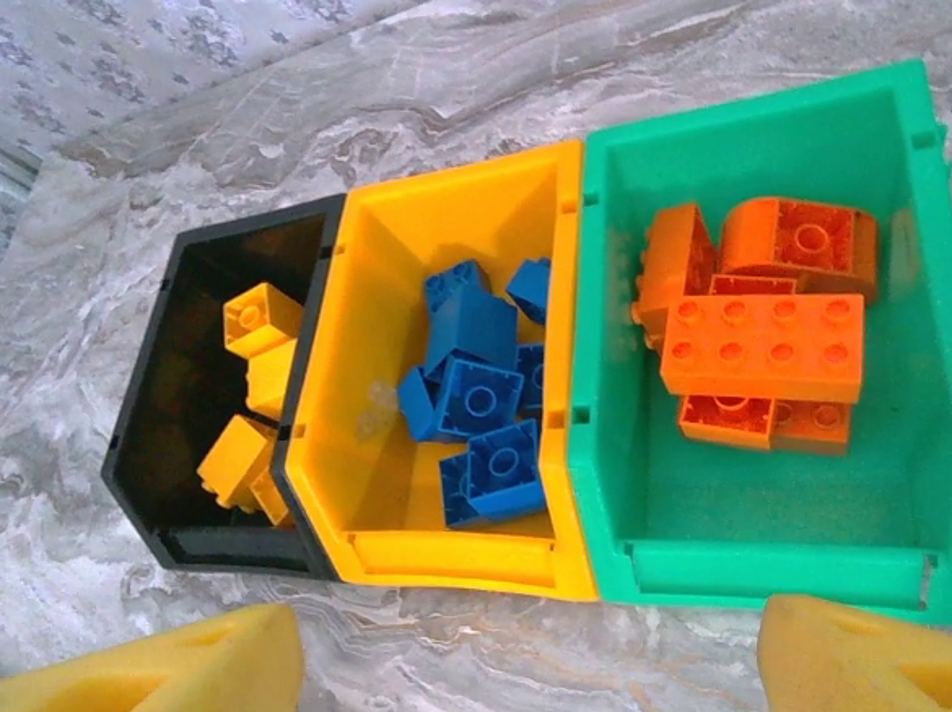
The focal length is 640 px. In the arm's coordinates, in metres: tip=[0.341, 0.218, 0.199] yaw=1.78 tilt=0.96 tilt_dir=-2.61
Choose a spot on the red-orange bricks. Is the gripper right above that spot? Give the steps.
Red-orange bricks: at (765, 347)
Spot straight below the gripper: (728, 666)
Gap right in the image ≈ 0.037 m
Gap up in the image ≈ 0.094 m
Image right, in the arm's axes = (cos(yaw), sin(yaw)) = (cos(1.78), sin(1.78)) = (-0.208, 0.978)
Image up, in the arm's axes = (-sin(yaw), cos(yaw)) = (-0.978, -0.208)
Move = gap right × image right + gap up × image up = 0.037 × (-0.208, 0.978) + 0.094 × (-0.978, -0.208) = (-0.100, 0.017) m
Target = tip + move = (0.341, 0.218) + (-0.100, 0.017) = (0.241, 0.235) m
Length of the move = √((-0.100)² + 0.017²) = 0.101 m
Lined up (within 0.02 m)? 0.101 ≥ 0.02, so no
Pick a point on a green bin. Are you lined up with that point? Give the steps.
Green bin: at (938, 408)
Spot straight below the gripper: (728, 666)
Gap right in the image ≈ 0.081 m
Gap up in the image ≈ 0.066 m
Image right, in the arm's axes = (cos(yaw), sin(yaw)) = (cos(1.78), sin(1.78)) = (-0.208, 0.978)
Image up, in the arm's axes = (-sin(yaw), cos(yaw)) = (-0.978, -0.208)
Move = gap right × image right + gap up × image up = 0.081 × (-0.208, 0.978) + 0.066 × (-0.978, -0.208) = (-0.081, 0.065) m
Target = tip + move = (0.341, 0.218) + (-0.081, 0.065) = (0.260, 0.283) m
Length of the move = √((-0.081)² + 0.065²) = 0.104 m
Lined up (within 0.02 m)? 0.104 ≥ 0.02, so no
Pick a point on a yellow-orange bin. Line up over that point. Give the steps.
Yellow-orange bin: at (366, 325)
Spot straight below the gripper: (728, 666)
Gap right in the image ≈ -0.132 m
Gap up in the image ≈ 0.150 m
Image right, in the arm's axes = (cos(yaw), sin(yaw)) = (cos(1.78), sin(1.78)) = (-0.208, 0.978)
Image up, in the arm's axes = (-sin(yaw), cos(yaw)) = (-0.978, -0.208)
Move = gap right × image right + gap up × image up = -0.132 × (-0.208, 0.978) + 0.150 × (-0.978, -0.208) = (-0.119, -0.160) m
Target = tip + move = (0.341, 0.218) + (-0.119, -0.160) = (0.222, 0.058) m
Length of the move = √((-0.119)² + (-0.160)²) = 0.199 m
Already lined up (within 0.02 m)? 0.199 ≥ 0.02, so no
